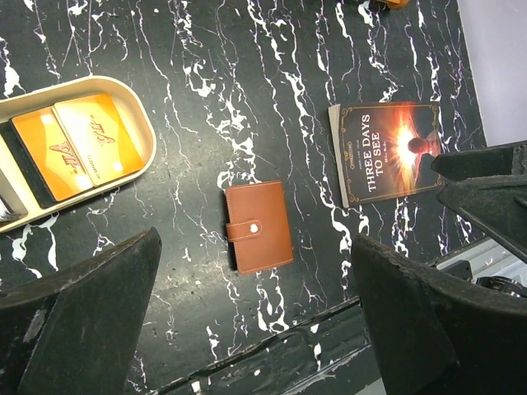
gripper lateral delta to the dark booklet located at 387,143: 19.6 cm right.
end effector approach distance the wallet located at 258,234: 13.4 cm.
the gold credit card located at 92,123 L/R of the fingertips: Left.
the dark booklet located at 387,143 ahead of fingertips along the gripper's pointing direction: 29.9 cm.
